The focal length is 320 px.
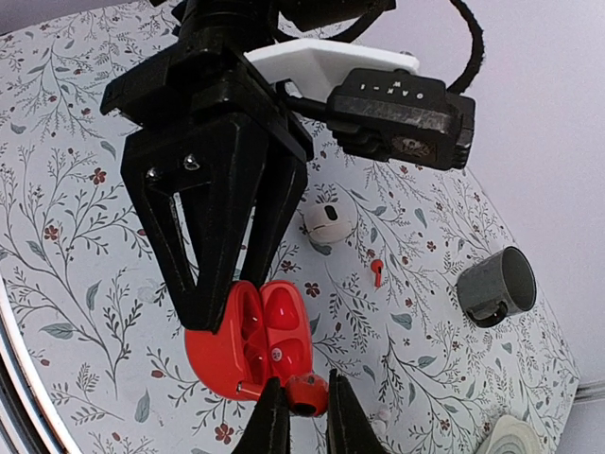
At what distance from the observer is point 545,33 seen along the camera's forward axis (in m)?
0.35

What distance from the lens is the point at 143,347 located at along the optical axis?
0.24m

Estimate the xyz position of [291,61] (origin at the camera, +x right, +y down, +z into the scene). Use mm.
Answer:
(-5, -64, 116)

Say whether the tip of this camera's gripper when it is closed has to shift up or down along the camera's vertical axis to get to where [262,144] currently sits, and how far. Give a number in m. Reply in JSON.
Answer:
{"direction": "up", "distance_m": 0.082}

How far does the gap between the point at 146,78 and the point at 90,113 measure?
0.29 metres

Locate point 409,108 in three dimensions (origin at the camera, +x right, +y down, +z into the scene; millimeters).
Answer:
(35, -38, 96)

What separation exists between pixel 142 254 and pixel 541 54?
620mm

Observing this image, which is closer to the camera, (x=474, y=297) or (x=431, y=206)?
(x=474, y=297)

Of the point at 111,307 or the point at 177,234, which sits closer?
the point at 177,234

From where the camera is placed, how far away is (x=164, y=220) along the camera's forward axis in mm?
124

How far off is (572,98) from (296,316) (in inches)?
21.33

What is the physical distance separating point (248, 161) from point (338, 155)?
336 millimetres

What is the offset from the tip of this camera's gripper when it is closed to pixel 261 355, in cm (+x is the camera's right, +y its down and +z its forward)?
(-1.8, 0.1, 2.9)

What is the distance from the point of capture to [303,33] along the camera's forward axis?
0.55 metres

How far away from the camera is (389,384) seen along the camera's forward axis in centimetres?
31.5

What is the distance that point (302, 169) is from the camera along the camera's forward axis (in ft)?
0.50

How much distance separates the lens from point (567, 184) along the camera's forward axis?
1.376ft

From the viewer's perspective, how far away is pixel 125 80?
0.11m

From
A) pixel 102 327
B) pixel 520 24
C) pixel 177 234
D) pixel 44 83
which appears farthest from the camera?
pixel 520 24

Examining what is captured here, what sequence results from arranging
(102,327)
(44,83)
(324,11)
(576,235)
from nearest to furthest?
(324,11) → (102,327) → (44,83) → (576,235)

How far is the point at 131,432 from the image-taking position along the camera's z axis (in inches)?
8.03

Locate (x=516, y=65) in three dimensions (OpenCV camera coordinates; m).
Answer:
(0.355, -0.264, 0.411)

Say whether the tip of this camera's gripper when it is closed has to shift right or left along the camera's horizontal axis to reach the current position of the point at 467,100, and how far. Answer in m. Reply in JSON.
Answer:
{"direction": "right", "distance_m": 0.057}

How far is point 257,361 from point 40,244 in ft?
0.85

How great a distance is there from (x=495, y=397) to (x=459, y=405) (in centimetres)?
8.4

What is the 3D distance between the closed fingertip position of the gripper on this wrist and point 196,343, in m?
0.05

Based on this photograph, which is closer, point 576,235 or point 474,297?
point 474,297
